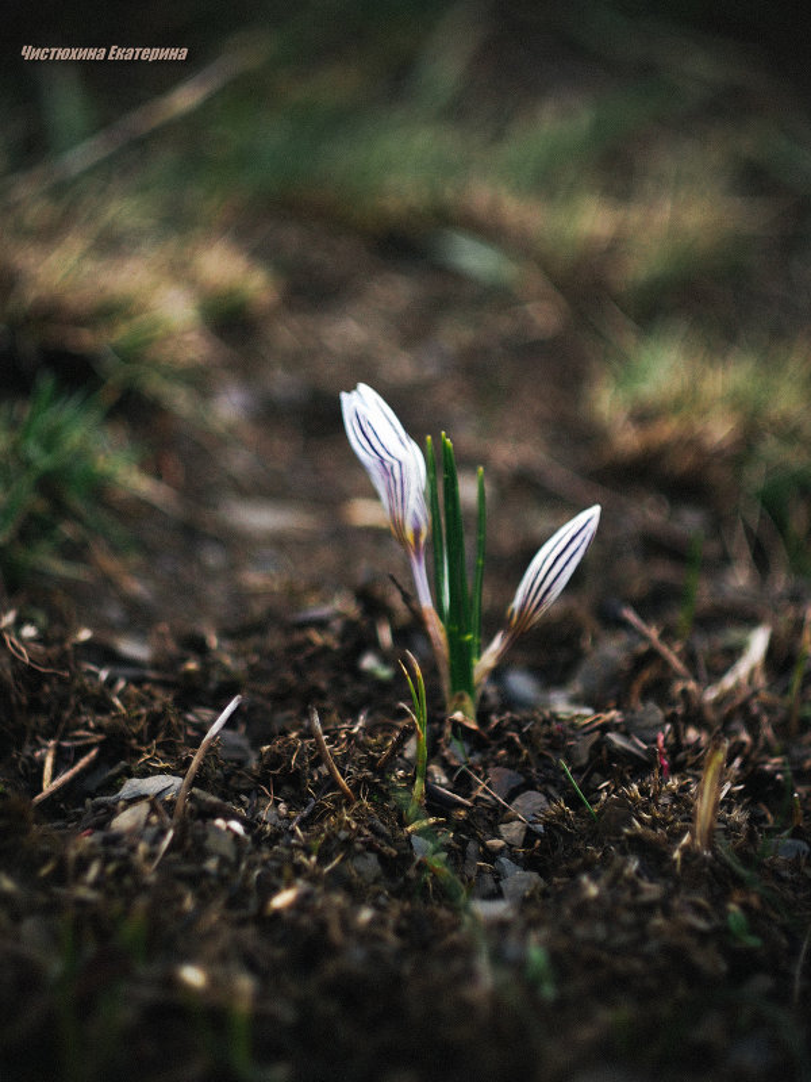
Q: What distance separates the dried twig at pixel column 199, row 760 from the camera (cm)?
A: 21.5
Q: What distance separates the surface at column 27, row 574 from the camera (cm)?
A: 30.5
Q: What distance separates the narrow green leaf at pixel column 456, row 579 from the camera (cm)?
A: 23.2
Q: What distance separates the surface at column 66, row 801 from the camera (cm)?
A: 23.3
